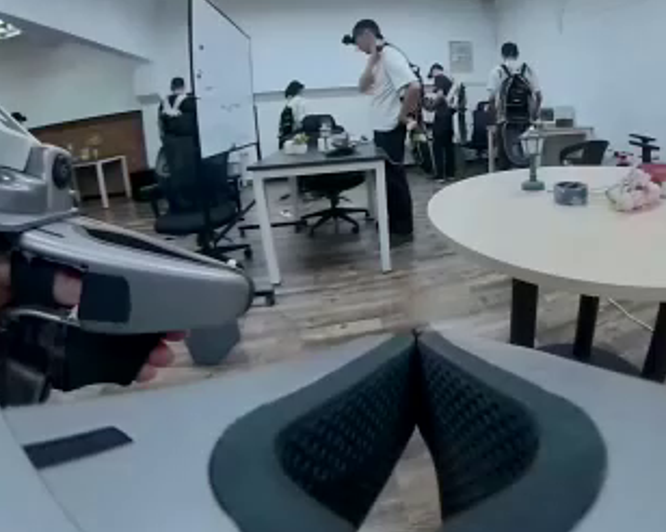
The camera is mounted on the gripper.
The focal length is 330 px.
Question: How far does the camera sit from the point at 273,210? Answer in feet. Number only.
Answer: 11.9

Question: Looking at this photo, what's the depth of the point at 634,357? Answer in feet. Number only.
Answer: 3.4

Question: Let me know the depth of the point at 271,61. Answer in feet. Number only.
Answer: 14.9

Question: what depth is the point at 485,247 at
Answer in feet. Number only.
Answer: 1.9

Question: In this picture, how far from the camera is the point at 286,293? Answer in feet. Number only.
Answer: 7.0

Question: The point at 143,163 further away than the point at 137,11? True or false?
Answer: true

